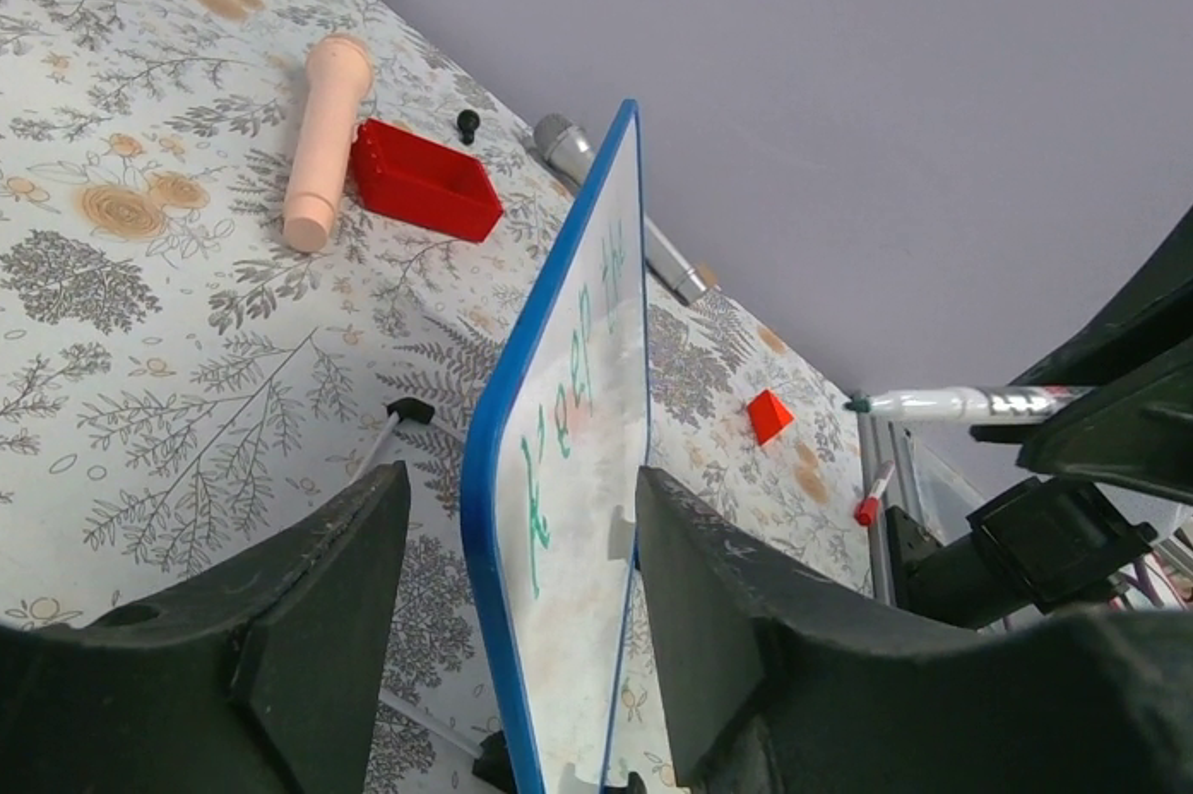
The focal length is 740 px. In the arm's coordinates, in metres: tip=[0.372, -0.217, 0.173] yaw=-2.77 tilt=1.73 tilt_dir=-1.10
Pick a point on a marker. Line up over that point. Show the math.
Marker: pixel (1012, 404)
Where the gripper would land: (518, 483)
Offset right in the picture ≈ 0.119 m
Offset up in the picture ≈ 0.045 m
Picture right, in the arm's axes = (cos(yaw), sin(yaw)) = (cos(-2.77), sin(-2.77)) = (-0.932, -0.363)
Picture up, in the arm's axes = (-sin(yaw), cos(yaw)) = (0.363, -0.932)
Move = offset right × picture right + offset up × picture up = 0.119 × (-0.932, -0.363) + 0.045 × (0.363, -0.932) = (-0.095, -0.085) m
Target = tip + move = (0.372, -0.217) + (-0.095, -0.085) = (0.277, -0.302) m
Length of the move = √((-0.095)² + (-0.085)²) = 0.127 m
Lined up before the move (within 0.02 m)? 0.127 ≥ 0.02, so no
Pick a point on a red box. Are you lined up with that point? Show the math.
Red box: pixel (416, 194)
Where the gripper would land: (518, 483)
Offset right in the picture ≈ -0.007 m
Offset up in the picture ≈ 0.367 m
Picture right, in the arm's axes = (cos(yaw), sin(yaw)) = (cos(-2.77), sin(-2.77)) = (-0.932, -0.363)
Picture up, in the arm's axes = (-sin(yaw), cos(yaw)) = (0.363, -0.932)
Move = offset right × picture right + offset up × picture up = -0.007 × (-0.932, -0.363) + 0.367 × (0.363, -0.932) = (0.140, -0.340) m
Target = tip + move = (0.372, -0.217) + (0.140, -0.340) = (0.512, -0.557) m
Length of the move = √(0.140² + (-0.340)²) = 0.368 m
Lined up (within 0.02 m)? 0.368 ≥ 0.02, so no
